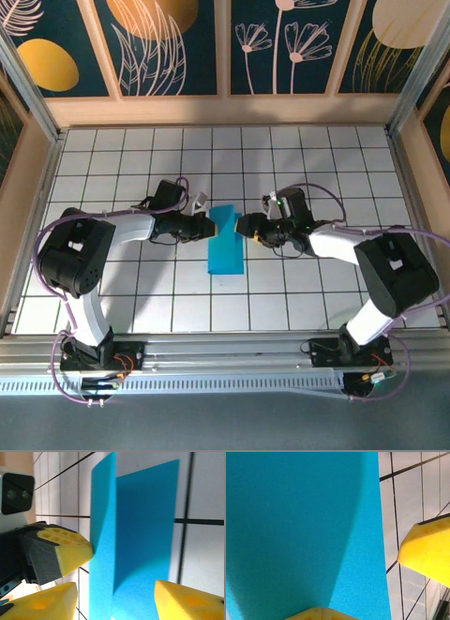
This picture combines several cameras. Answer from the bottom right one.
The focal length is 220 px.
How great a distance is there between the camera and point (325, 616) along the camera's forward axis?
0.261 feet

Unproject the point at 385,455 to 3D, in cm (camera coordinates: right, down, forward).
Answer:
(4.7, -8.1, 22.1)

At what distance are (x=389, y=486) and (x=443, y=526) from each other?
83 mm

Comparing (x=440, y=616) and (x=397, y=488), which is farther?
(x=440, y=616)

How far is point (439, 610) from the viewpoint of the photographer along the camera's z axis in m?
0.484

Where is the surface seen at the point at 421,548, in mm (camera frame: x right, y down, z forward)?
(60, 9, 160)

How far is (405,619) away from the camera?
306 mm

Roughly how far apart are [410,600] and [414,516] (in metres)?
0.121

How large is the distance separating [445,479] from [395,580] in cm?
27.0

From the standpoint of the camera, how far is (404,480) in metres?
0.266

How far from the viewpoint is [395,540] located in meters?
0.255

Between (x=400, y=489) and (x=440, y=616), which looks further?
(x=440, y=616)

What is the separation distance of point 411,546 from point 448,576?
0.044 m

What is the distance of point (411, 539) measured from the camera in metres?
0.159

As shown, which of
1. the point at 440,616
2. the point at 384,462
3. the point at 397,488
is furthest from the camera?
the point at 440,616

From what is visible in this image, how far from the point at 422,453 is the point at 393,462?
0.336 feet

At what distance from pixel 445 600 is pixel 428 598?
164mm

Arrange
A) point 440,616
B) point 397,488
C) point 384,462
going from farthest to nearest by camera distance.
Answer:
point 440,616 → point 397,488 → point 384,462

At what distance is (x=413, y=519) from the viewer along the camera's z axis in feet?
0.989

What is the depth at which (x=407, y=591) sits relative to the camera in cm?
30.5

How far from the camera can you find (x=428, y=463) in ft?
1.117

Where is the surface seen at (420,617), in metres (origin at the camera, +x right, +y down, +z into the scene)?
(0.137, 0.138, 0.369)
